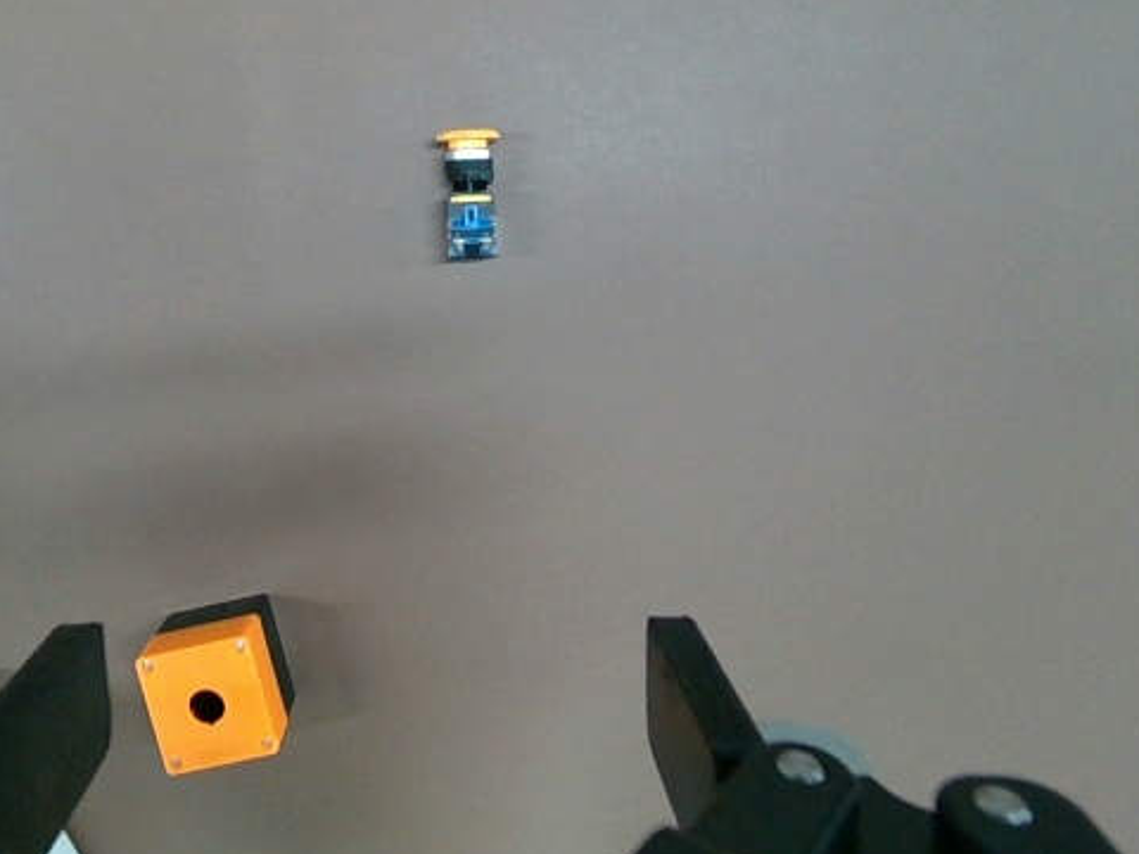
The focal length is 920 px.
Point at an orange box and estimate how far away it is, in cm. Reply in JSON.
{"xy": [214, 684], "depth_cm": 55.5}
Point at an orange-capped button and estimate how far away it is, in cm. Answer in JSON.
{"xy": [466, 195], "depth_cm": 54.9}
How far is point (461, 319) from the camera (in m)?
0.589
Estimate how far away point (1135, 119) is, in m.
0.564
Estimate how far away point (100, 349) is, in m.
0.598
